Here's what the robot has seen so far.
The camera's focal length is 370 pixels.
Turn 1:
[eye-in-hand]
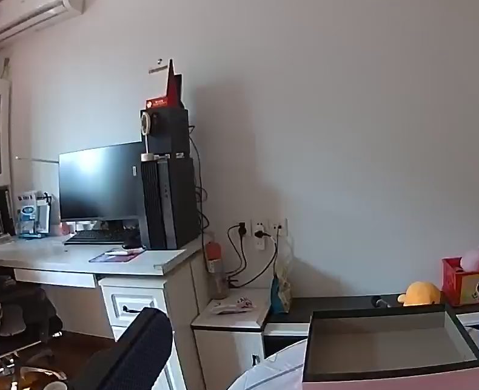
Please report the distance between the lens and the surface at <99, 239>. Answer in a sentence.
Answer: The surface at <99, 239> has a depth from the camera of 1.76m.
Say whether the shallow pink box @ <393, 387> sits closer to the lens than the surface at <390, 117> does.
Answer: Yes
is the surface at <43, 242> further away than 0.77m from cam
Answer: Yes
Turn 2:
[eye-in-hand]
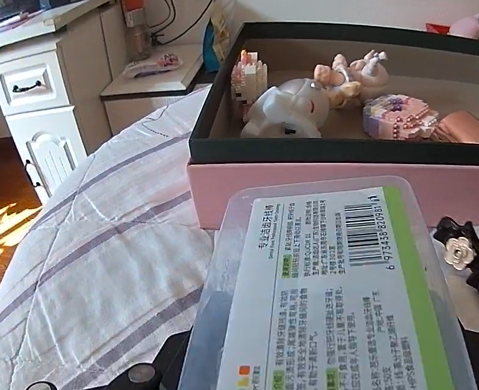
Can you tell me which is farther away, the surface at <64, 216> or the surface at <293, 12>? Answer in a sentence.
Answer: Of the surface at <64, 216> and the surface at <293, 12>, the more distant from the viewpoint is the surface at <293, 12>.
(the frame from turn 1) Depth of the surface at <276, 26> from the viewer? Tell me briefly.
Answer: The surface at <276, 26> is at a depth of 1.66m.
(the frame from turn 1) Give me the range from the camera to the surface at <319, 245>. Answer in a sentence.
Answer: The surface at <319, 245> has a depth from the camera of 1.69m.
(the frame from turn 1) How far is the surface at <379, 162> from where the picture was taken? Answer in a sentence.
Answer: The estimated depth of the surface at <379, 162> from the camera is 1.59m.
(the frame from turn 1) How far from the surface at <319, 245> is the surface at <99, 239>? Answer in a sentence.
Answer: The vector from the surface at <99, 239> to the surface at <319, 245> has a length of 1.07m.
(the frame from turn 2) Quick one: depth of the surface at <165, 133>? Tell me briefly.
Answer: From the lens, the surface at <165, 133> is about 0.30m away.
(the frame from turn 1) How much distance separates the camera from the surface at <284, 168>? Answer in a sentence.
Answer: The distance between the lens and the surface at <284, 168> is 1.70m.
